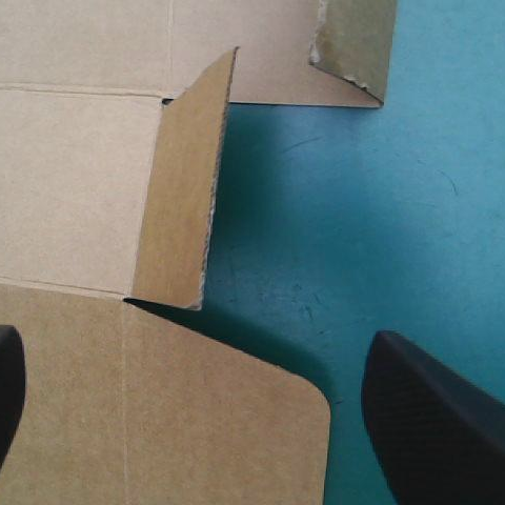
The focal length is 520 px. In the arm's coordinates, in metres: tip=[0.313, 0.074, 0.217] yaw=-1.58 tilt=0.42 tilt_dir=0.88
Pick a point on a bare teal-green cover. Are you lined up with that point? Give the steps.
Bare teal-green cover: pixel (401, 209)
Spot straight below the gripper: (284, 270)
Error right in the image: about 0.050 m
Error up in the image: about 0.031 m
Image right, in the arm's axes = (cos(yaw), sin(yaw)) = (cos(-1.58), sin(-1.58)) = (-0.009, -1.000)
Image up, in the arm's axes = (-sin(yaw), cos(yaw)) = (1.000, -0.009)
Move = error right * image right + error up * image up = 0.050 * (-0.009, -1.000) + 0.031 * (1.000, -0.009) = (0.031, -0.050) m
New position = tip + move = (0.313, 0.074) + (0.031, -0.050) = (0.344, 0.024) m
Length of the move = sqrt(0.031^2 + (-0.050)^2) = 0.059 m
Lined up (within 0.02 m)? 0.059 >= 0.02, so no
